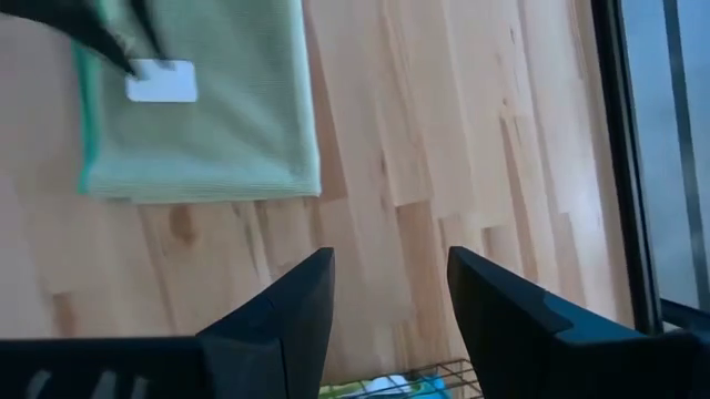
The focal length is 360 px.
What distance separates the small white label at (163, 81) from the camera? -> 12.1 inches
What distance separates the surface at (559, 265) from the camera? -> 16.2 inches
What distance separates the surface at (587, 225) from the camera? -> 16.4 inches
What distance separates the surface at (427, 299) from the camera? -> 14.8 inches
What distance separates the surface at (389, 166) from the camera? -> 14.2 inches
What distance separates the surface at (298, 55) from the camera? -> 13.2 inches
